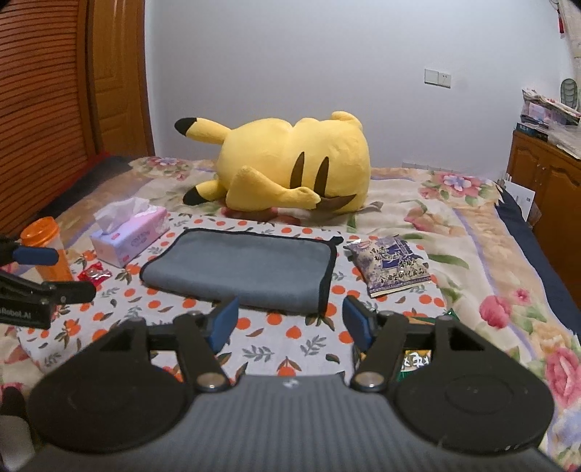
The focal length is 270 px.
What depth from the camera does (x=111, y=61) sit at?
1.146m

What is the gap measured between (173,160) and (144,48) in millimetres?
1292

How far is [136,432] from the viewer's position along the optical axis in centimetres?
3.4

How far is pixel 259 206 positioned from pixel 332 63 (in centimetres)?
123.0

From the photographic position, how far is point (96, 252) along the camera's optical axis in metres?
0.435

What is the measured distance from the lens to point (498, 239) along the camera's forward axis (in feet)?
1.772

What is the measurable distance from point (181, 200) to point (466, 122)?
1.605 m

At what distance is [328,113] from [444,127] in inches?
28.35

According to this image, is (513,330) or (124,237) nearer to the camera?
(513,330)

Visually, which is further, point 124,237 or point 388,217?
point 388,217

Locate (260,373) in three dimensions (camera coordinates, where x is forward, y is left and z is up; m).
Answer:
(0.275, 0.036, -0.151)

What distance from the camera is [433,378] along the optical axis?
0.052 metres

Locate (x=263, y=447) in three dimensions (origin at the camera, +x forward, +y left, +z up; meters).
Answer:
(0.036, 0.005, -0.036)

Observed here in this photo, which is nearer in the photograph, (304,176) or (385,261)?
(385,261)

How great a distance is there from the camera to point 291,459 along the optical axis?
0.111 feet

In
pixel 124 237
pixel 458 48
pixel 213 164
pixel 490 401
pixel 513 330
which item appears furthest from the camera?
pixel 458 48

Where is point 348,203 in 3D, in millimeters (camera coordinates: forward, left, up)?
(607, -128, 82)

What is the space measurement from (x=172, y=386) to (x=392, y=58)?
169.0cm

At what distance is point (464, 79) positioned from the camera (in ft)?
3.746

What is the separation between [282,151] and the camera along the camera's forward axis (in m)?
0.596

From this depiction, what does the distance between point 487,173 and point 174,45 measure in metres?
2.296

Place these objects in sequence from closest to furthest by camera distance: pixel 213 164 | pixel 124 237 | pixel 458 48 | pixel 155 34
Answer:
pixel 124 237
pixel 213 164
pixel 458 48
pixel 155 34

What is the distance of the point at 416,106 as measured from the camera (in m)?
1.330
